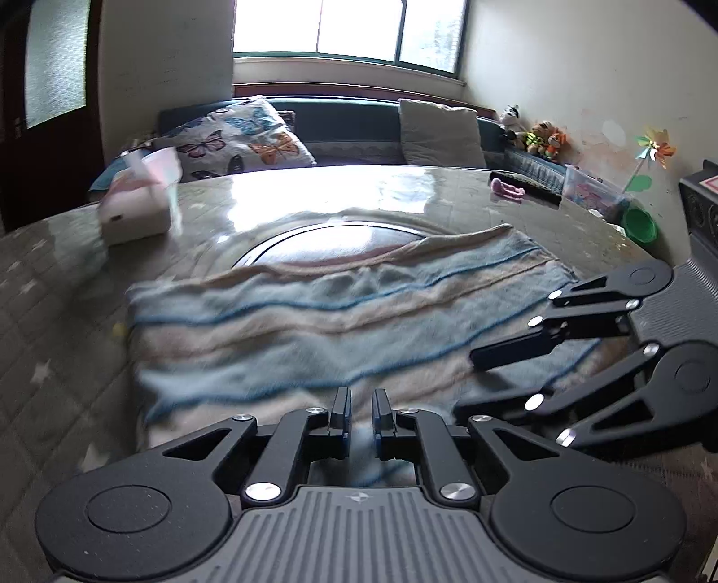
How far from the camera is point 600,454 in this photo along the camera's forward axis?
0.10m

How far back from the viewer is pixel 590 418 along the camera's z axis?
0.353 ft

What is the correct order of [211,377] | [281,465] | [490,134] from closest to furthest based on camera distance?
[281,465] → [211,377] → [490,134]

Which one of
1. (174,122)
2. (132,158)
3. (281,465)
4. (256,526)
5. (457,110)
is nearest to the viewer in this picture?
(256,526)

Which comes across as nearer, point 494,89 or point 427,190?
point 427,190

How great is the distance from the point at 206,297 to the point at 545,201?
2.098ft

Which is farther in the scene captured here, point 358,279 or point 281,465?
point 358,279

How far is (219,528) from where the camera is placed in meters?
0.04

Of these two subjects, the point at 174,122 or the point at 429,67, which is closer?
the point at 174,122

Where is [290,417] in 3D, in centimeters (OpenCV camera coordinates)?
(-2.4, 3.4, 10.4)

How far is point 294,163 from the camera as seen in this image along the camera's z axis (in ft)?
4.50

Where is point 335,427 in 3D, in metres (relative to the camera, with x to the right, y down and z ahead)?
(-0.009, 0.040, 0.113)

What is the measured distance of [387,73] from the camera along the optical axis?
2.21 metres

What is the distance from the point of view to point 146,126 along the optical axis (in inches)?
51.79

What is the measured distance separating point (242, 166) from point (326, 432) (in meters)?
1.40

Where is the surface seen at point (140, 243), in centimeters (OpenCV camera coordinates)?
(-23.8, -7.7, 29.5)

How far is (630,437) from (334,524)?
0.11 meters

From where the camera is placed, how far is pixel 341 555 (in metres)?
0.04

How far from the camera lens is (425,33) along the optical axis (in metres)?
2.15

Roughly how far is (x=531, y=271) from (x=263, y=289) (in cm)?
25.4

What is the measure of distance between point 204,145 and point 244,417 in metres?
1.47

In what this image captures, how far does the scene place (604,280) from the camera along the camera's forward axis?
0.565 feet

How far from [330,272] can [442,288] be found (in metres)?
0.10
